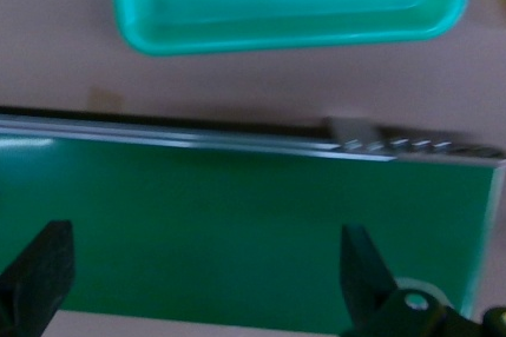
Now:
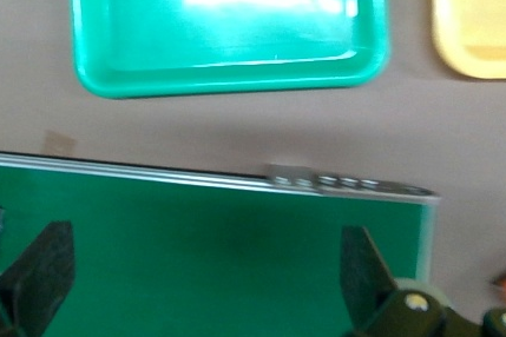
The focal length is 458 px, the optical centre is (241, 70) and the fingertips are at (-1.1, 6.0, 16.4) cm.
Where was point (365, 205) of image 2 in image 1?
[434, 169]
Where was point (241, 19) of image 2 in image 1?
out of view
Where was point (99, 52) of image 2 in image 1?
[142, 6]
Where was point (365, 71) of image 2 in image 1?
[437, 25]
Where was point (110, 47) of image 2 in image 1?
[152, 0]
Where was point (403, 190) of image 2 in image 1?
[476, 152]
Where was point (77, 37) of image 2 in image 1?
out of view
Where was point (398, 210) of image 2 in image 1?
[469, 172]
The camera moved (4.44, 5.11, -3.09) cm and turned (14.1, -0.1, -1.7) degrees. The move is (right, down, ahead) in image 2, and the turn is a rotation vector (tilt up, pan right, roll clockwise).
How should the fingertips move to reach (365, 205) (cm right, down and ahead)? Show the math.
Same point in image 1: (434, 169)
Lens distortion: small
Without the rotation = (434, 169) rotated by (-14.1, 0.1, 1.7) degrees = (448, 303)
Shift in y = 303 − 205 = 98 px
Pixels from centre = 303 − 70 = 233 px
Depth = (focal length × move down − pixels from centre × move ahead) ÷ shift = (458 × 5.11 − 233 × (-3.09)) ÷ 98 = (2340.38 − (-719.97)) ÷ 98 = 3060.35 ÷ 98 = 31.2 cm
Right of the camera = (x − centre x) × depth ÷ focal length = (365 − 241) × 31.2 ÷ 458 = 8.4 cm
Down from the camera = (y − centre y) × depth ÷ focal length = (205 − 70) × 31.2 ÷ 458 = 9.2 cm
Offset = (right, down, depth) − fingertips = (8.4, 9.2, 31.2) − (-1.1, 6.0, 16.4) = (9.5, 3.2, 14.8) cm
If I closed now, would that point be between the fingertips? no
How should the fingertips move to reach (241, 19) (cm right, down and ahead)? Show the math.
Same point in image 1: out of view, so can't triangulate
Depth by eye ≈ 38.4 cm
Right of the camera = (x − centre x) × depth ÷ focal length = (241 − 241) × 38.4 ÷ 458 = 0.0 cm
Down from the camera = (y − centre y) × depth ÷ focal length = (19 − 70) × 38.4 ÷ 458 = -4.3 cm
Offset = (right, down, depth) − fingertips = (0.0, -4.3, 38.4) − (-1.1, 6.0, 16.4) = (1.1, -10.3, 22.0) cm
If I closed now, would that point be between the fingertips? no
